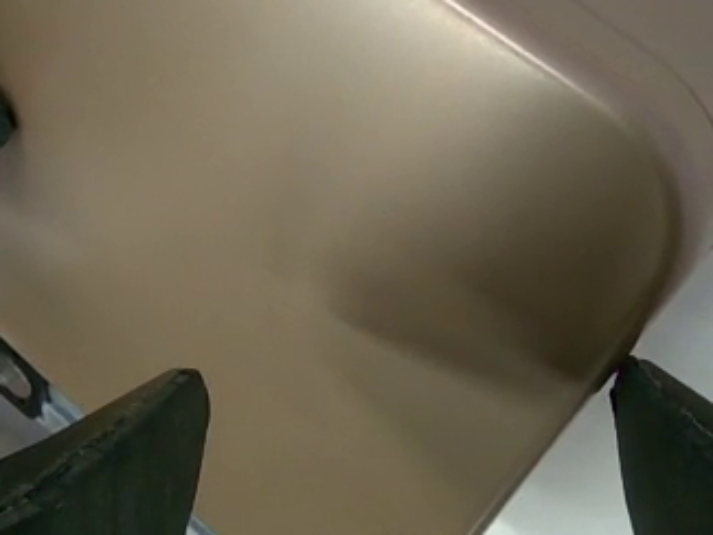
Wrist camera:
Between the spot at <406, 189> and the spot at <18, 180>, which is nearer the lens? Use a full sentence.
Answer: Of the spot at <18, 180> and the spot at <406, 189>, the one in front from the camera's view is the spot at <406, 189>.
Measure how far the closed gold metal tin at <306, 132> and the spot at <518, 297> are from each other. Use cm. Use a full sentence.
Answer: Measured in 3D, the distance from the closed gold metal tin at <306, 132> to the spot at <518, 297> is 4.4 centimeters.
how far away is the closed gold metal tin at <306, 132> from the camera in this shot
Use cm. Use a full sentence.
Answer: Seen from the camera, the closed gold metal tin at <306, 132> lies at a depth of 14.4 centimeters.
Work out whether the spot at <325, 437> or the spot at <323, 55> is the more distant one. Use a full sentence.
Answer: Of the spot at <325, 437> and the spot at <323, 55>, the camera is farther from the spot at <325, 437>.
